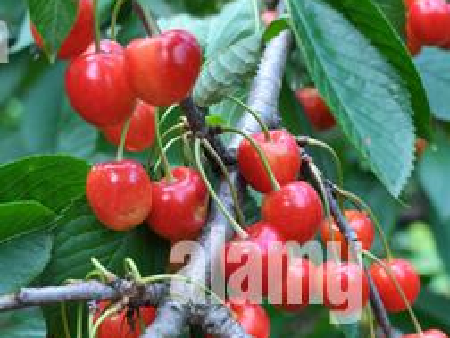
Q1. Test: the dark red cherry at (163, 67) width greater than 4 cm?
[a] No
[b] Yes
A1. [a] No

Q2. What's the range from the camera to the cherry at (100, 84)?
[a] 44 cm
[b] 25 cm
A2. [a] 44 cm

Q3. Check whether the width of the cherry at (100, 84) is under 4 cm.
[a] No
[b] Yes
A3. [b] Yes

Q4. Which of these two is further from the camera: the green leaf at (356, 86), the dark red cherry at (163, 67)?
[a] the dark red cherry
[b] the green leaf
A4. [b] the green leaf

